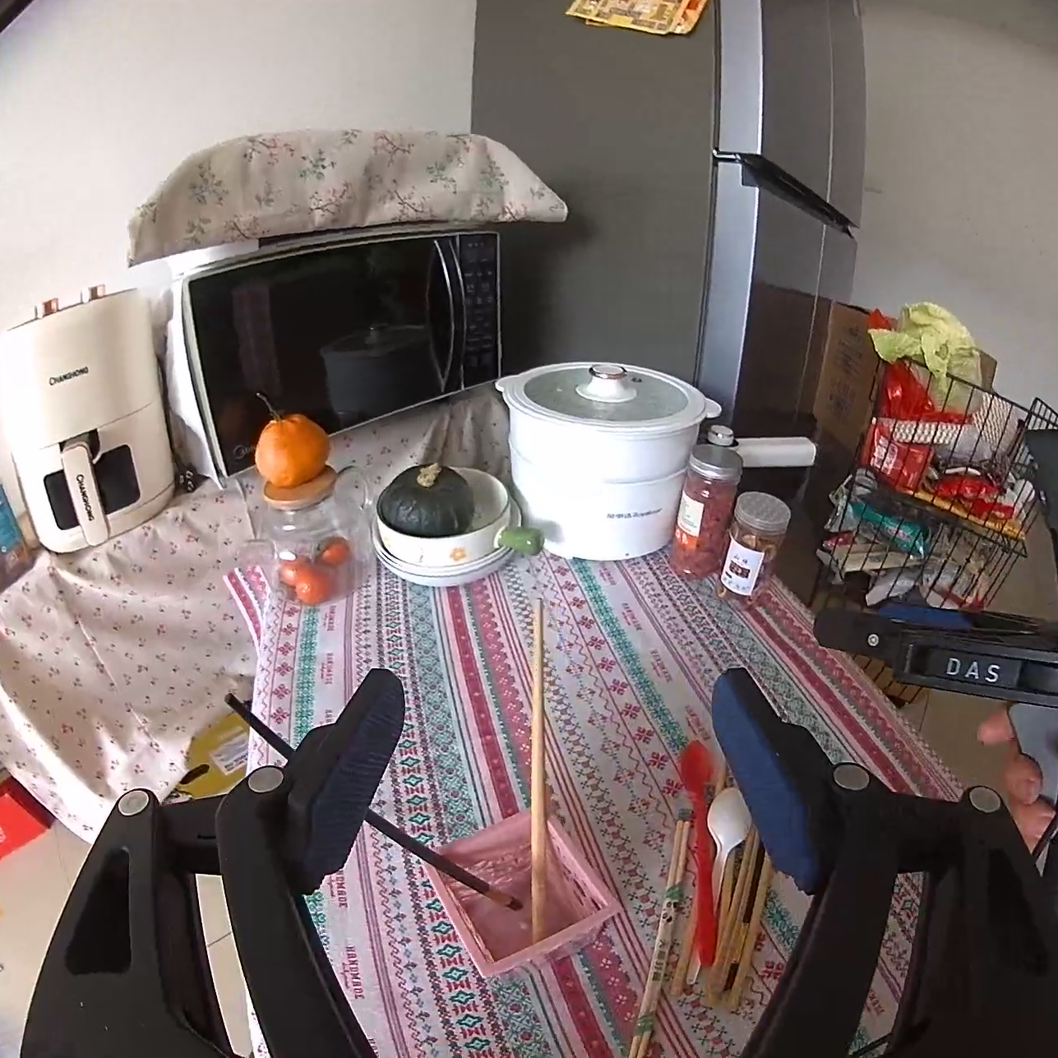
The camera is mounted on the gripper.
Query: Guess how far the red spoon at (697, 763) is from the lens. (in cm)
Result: 37.5
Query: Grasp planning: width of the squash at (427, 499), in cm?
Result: 10.8
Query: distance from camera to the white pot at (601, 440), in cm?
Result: 49.9
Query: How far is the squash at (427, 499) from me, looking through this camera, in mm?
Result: 527
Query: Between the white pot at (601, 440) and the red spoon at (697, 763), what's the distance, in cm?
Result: 31.7
